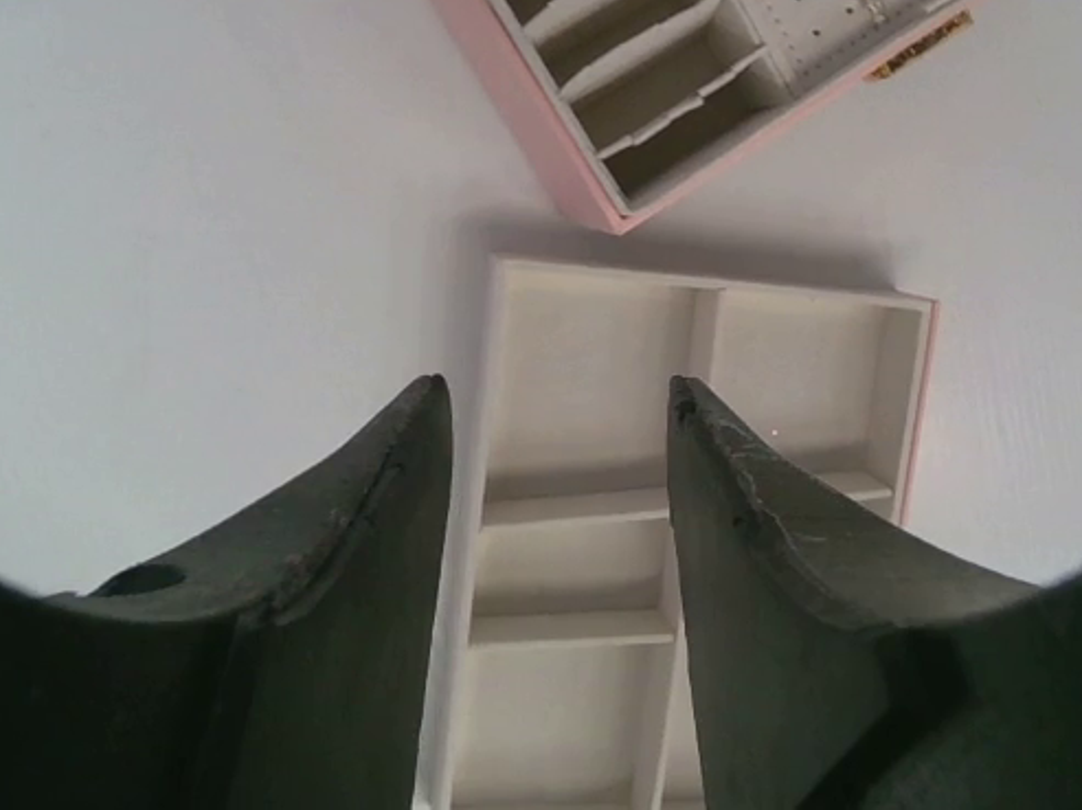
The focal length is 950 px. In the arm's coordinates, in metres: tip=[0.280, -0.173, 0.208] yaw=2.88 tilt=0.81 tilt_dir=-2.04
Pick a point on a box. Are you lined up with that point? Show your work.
Box: at (668, 20)
Where the gripper would land if it went straight down: (449, 289)
Offset right in the image: about 0.057 m
Offset up in the image: about 0.082 m
Image right, in the arm's axes = (cos(yaw), sin(yaw)) = (cos(2.88), sin(2.88)) = (-0.966, 0.259)
Image up, in the arm's axes = (-sin(yaw), cos(yaw)) = (-0.259, -0.966)
Move = offset right * image right + offset up * image up = 0.057 * (-0.966, 0.259) + 0.082 * (-0.259, -0.966) = (-0.076, -0.064) m
Goal = tip + move = (0.280, -0.173) + (-0.076, -0.064) = (0.204, -0.237) m
Length of the move = sqrt((-0.076)^2 + (-0.064)^2) = 0.099 m
Lined up (within 0.02 m)? 0.099 >= 0.02, so no
